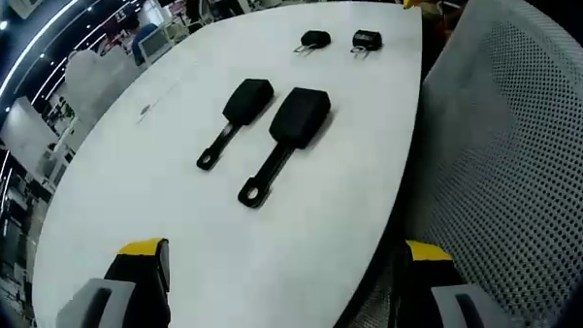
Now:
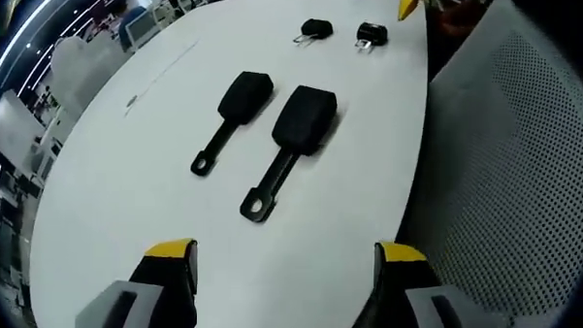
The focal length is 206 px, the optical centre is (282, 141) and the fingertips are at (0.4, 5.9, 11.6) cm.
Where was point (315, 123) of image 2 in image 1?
[309, 119]
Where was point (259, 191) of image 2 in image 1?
[256, 180]
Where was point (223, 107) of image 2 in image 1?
[227, 110]
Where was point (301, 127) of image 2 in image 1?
[296, 123]
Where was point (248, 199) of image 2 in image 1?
[246, 187]
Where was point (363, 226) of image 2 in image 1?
[353, 213]
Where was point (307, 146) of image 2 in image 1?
[300, 138]
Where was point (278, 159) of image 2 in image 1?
[275, 152]
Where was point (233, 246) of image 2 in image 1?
[229, 230]
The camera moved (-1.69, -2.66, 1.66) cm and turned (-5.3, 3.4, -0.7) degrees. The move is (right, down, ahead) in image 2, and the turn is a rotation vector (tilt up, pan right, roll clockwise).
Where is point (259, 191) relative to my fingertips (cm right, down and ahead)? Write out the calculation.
Same point in image 1: (256, 180)
Lens distortion: small
Corrected for the turn = (256, 180) rotated by (5.3, -3.4, 0.7) degrees = (244, 160)
Shift in y = 160 - 191 = -31 px
Pixels from centre = 160 - 141 = 19 px
Depth = (focal length · move down - pixels from centre · move ahead) / shift = (206 · (-2.66) - 19 · 1.66) / (-31) = (-547.96 - 31.54) / (-31) = -579.5 / (-31) = 18.7 cm
Right of the camera ≈ -2.1 cm
Down from the camera ≈ 4.7 cm
From the fingertips = (right, down, depth) - fingertips = (-2.1, 4.7, 18.7) - (0.4, 5.9, 11.6) = (-2.5, -1.2, 7.1) cm
Would the fingertips close on that exact spot? no
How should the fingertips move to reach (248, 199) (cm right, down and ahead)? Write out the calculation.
Same point in image 1: (246, 187)
Lens distortion: small
Corrected for the turn = (246, 187) rotated by (5.3, -3.4, 0.7) degrees = (233, 167)
Shift in y = 167 - 199 = -32 px
Pixels from centre = 167 - 141 = 26 px
Depth = (focal length · move down - pixels from centre · move ahead) / shift = (206 · (-2.66) - 26 · 1.66) / (-32) = (-547.96 - 43.16) / (-32) = -591.12 / (-32) = 18.5 cm
Right of the camera ≈ -3.1 cm
Down from the camera ≈ 5.4 cm
From the fingertips = (right, down, depth) - fingertips = (-3.1, 5.4, 18.5) - (0.4, 5.9, 11.6) = (-3.5, -0.5, 6.9) cm
Would the fingertips close on that exact spot? no
